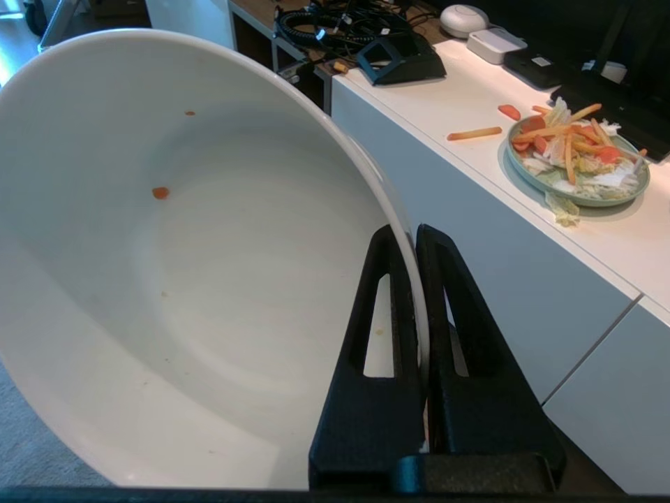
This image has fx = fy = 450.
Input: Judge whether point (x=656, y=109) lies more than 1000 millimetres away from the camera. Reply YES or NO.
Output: NO.
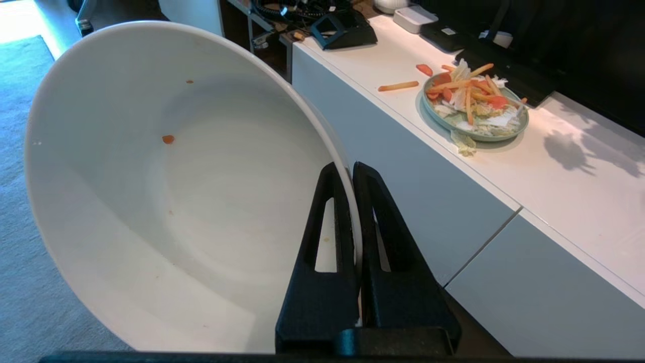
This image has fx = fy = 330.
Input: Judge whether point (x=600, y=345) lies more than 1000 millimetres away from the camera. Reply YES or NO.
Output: NO.
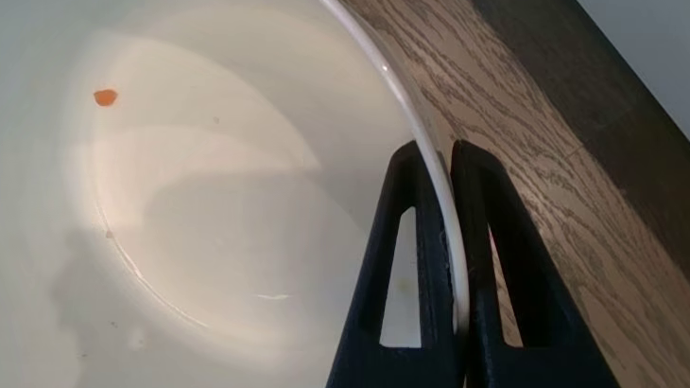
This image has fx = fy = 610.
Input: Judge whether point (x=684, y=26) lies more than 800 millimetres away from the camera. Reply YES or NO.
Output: NO.
